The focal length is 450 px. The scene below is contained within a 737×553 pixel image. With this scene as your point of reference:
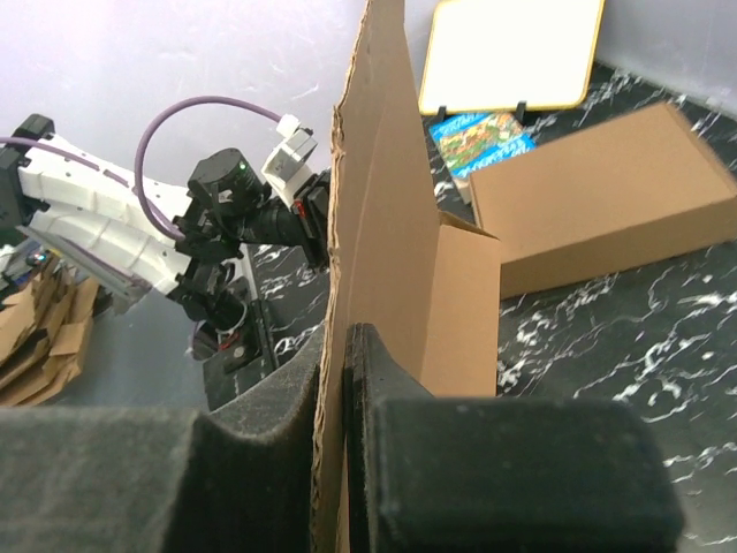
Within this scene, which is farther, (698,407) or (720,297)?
(720,297)

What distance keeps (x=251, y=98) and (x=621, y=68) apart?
25.31 inches

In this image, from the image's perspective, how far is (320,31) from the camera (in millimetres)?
814

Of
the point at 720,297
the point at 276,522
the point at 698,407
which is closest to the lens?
the point at 276,522

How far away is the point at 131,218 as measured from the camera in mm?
555

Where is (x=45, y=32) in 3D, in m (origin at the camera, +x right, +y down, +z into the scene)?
(-0.509, -0.389, 0.704)

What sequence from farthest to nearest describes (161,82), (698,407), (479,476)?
(161,82) > (698,407) > (479,476)

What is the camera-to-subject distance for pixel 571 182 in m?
0.552

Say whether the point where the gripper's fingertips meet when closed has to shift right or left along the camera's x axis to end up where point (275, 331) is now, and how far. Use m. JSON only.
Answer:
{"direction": "left", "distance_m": 0.142}

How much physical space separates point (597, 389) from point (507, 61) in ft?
1.851

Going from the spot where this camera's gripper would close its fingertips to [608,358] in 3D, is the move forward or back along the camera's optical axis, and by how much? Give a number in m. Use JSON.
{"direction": "forward", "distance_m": 0.323}

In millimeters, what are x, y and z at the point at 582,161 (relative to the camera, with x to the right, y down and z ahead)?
(267, -149, 564)

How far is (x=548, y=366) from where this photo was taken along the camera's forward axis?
1.625 ft

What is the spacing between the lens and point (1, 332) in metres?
0.894

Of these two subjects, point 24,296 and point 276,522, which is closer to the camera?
point 276,522

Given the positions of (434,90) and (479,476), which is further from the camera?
(434,90)

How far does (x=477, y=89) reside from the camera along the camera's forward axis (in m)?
0.786

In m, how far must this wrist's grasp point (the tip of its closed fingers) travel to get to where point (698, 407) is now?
0.418

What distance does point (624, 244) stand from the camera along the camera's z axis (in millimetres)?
496

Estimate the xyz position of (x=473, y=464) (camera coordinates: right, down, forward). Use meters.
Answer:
(0.007, 0.013, 0.031)

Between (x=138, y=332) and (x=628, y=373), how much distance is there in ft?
2.825

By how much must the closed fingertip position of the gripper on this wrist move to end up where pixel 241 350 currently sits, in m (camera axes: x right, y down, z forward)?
(-0.197, 0.096, 0.577)

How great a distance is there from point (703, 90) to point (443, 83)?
396mm

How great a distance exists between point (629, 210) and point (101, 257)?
0.671m

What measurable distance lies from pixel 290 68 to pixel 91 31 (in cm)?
32.3

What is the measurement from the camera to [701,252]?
493 millimetres

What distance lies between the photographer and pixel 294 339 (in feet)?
2.289
